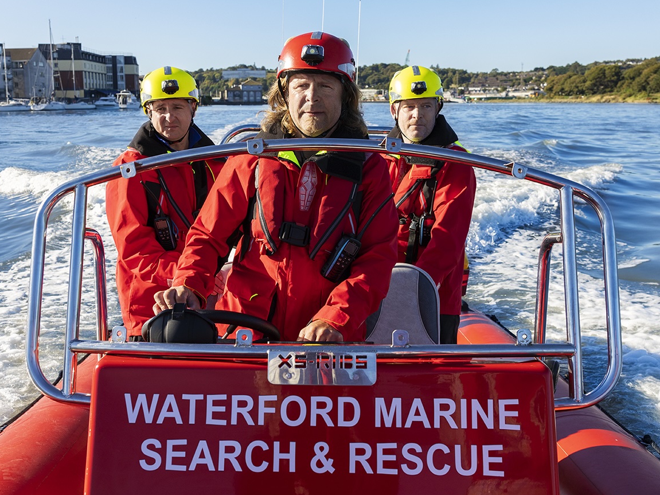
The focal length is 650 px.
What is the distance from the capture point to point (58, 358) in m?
4.66

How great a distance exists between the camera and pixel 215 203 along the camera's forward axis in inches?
83.0

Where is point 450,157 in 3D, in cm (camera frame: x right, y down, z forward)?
(33, -25, 179)

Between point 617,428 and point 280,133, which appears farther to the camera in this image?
point 617,428

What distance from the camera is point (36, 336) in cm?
173

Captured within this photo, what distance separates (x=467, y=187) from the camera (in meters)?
3.22

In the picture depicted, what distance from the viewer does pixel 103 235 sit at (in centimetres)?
798

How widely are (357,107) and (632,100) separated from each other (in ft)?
285

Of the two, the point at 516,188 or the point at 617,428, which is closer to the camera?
the point at 617,428

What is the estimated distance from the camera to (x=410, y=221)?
345cm

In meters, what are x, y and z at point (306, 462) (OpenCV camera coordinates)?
(-0.06, 0.52, 1.58)

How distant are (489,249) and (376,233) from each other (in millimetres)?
6027

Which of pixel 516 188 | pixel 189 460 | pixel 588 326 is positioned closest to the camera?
pixel 189 460

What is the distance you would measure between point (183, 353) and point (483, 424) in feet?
2.46

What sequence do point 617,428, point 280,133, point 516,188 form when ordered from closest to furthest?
1. point 280,133
2. point 617,428
3. point 516,188

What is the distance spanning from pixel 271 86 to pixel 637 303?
484 centimetres

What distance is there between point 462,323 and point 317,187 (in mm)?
2166

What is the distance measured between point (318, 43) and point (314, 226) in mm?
586

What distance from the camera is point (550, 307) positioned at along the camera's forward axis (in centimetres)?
566

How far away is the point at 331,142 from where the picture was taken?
5.91 ft

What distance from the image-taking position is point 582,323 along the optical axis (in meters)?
5.28

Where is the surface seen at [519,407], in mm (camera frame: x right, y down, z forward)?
(462, 391, 1620)

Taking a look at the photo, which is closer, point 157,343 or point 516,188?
point 157,343
